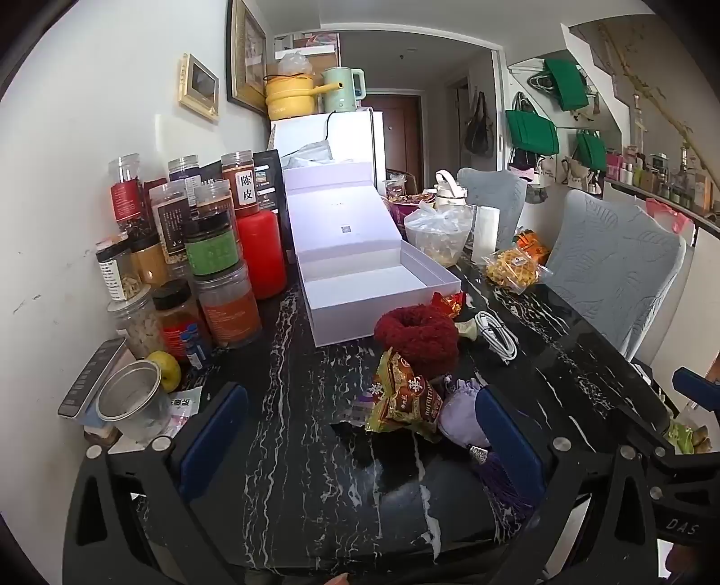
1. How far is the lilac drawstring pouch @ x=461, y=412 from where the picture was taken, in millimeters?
219 mm
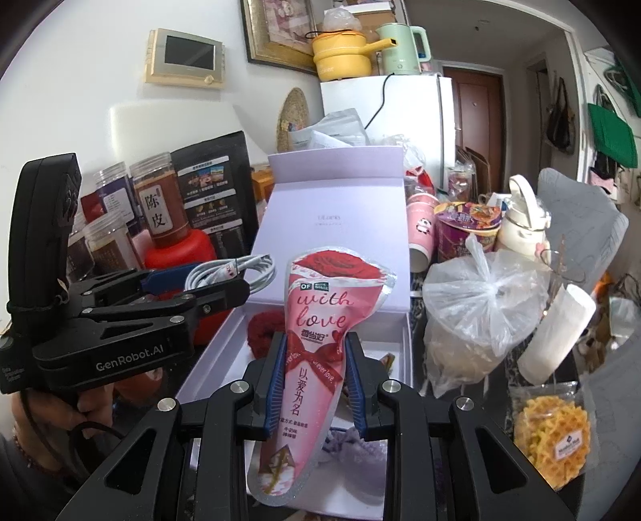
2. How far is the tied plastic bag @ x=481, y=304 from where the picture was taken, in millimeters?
205 mm
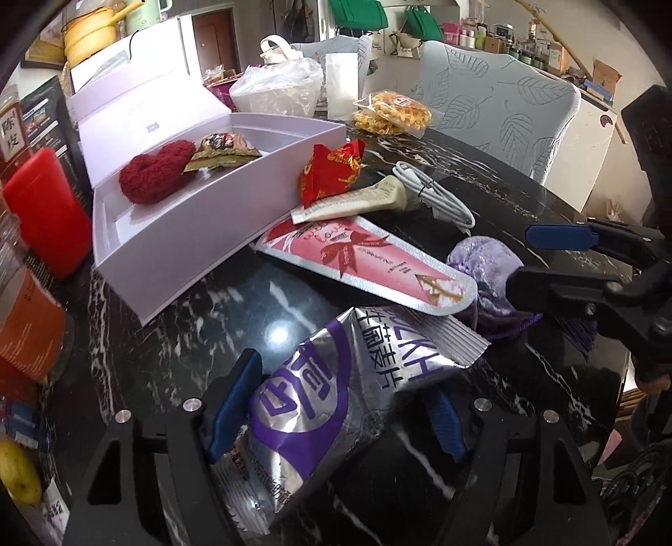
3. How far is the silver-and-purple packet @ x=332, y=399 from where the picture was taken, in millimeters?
86 mm
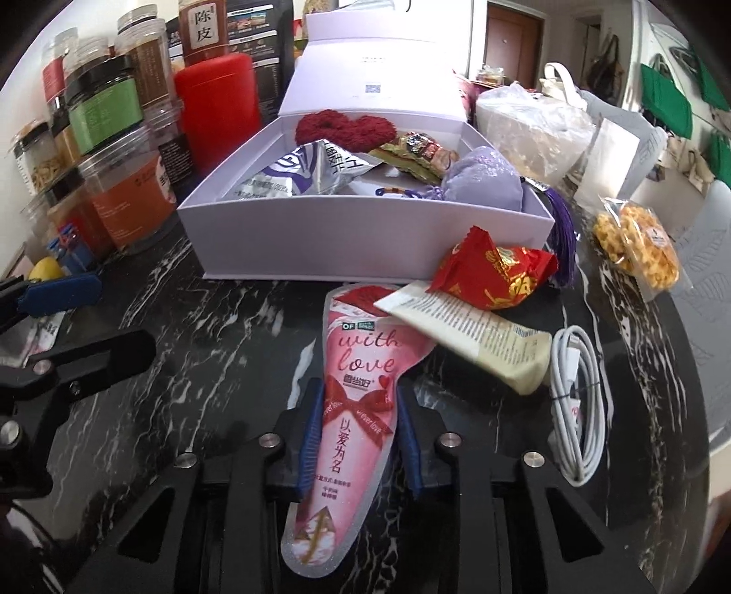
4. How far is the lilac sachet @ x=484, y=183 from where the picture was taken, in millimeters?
158 mm
